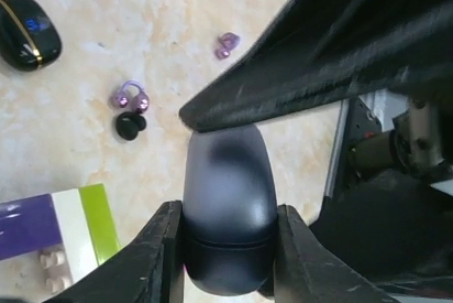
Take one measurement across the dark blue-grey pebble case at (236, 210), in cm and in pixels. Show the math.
Actual size ≈ 2.5 cm
Edges: (183, 210), (276, 210)
Size in the image = 276 - 183 = 93 px
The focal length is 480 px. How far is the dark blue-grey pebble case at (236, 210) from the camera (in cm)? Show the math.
Depth = focal length × actual size / size in the image = 480 × 2.5 / 93 = 12.9 cm
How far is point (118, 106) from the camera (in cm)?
38.4
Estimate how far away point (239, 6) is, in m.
0.55
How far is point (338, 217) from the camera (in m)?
0.18
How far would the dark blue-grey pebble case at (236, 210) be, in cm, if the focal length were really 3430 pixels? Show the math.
Depth = focal length × actual size / size in the image = 3430 × 2.5 / 93 = 92.2 cm
